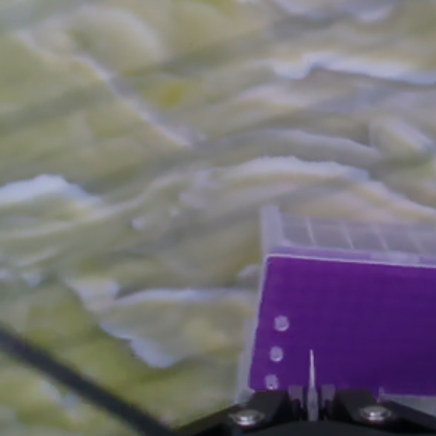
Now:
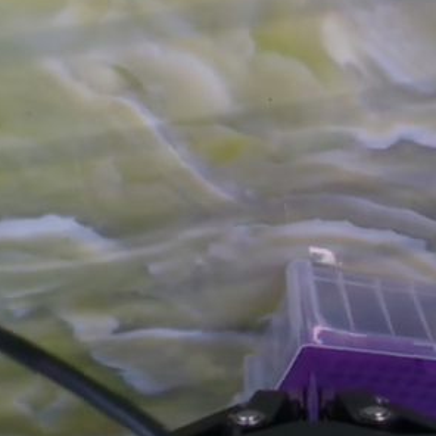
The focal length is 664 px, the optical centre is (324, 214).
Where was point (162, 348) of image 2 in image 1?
[161, 313]
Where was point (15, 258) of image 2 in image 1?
[20, 224]
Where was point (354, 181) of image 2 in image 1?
[285, 114]
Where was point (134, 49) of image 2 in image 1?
[80, 12]
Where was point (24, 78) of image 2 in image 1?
[3, 50]
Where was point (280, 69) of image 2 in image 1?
[195, 14]
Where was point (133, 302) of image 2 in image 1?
[125, 262]
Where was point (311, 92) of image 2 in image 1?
[225, 31]
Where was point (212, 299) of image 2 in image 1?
[193, 253]
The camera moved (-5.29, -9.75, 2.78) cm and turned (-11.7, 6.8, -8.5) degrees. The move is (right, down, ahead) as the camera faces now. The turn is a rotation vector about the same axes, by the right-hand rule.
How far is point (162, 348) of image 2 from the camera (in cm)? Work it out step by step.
In image 1: (161, 313)
Lens distortion: small
Without the rotation = (161, 313) rotated by (11.7, -6.8, 8.5) degrees = (73, 146)
Shift in y = 146 - 348 = -202 px
Pixels from centre = 146 - 214 = -68 px
Depth = (focal length * move down - pixels from centre * move ahead) / shift = (664 * (-9.75) - (-68) * 2.78) / (-202) = (-6474 - (-189.04)) / (-202) = -6284.96 / (-202) = 31.1 cm
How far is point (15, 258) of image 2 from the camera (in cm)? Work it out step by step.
In image 1: (20, 224)
Lens distortion: small
Without the rotation = (20, 224) rotated by (11.7, -6.8, 8.5) degrees = (-78, 27)
Shift in y = 27 - 258 = -231 px
Pixels from centre = 27 - 214 = -187 px
Depth = (focal length * move down - pixels from centre * move ahead) / shift = (664 * (-9.75) - (-187) * 2.78) / (-231) = (-6474 - (-519.86)) / (-231) = -5954.14 / (-231) = 25.8 cm
